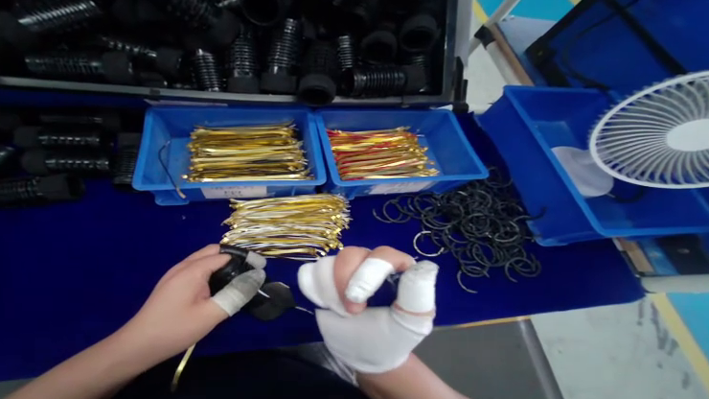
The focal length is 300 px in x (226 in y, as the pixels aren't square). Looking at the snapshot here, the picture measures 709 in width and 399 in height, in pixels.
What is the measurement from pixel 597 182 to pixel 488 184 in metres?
0.163

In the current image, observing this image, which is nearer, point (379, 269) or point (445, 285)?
point (379, 269)

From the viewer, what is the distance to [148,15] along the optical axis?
25.9 centimetres

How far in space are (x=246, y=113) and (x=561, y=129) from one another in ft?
1.820

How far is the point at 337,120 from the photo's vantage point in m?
0.410

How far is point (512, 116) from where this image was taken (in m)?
0.473

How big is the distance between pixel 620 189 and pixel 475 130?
0.229 meters

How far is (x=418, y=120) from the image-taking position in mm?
458

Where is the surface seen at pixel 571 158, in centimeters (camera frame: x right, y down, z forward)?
(31.8, -8.0, 50.7)

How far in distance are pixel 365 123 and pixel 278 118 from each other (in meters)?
0.124

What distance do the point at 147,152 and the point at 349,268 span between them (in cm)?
27.2

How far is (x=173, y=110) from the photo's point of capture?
33.6 centimetres

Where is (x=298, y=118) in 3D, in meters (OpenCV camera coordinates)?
(-0.074, -0.141, 0.384)

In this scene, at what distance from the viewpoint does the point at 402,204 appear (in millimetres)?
414

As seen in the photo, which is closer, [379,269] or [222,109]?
[379,269]

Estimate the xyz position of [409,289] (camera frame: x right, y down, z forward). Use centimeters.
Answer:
(3.3, 7.5, 19.4)

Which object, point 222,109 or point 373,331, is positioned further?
point 222,109

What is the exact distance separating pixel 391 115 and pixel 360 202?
0.560 ft

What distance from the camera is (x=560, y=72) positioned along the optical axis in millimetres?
629

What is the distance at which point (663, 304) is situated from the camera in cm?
191.9

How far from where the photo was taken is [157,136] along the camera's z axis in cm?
32.2
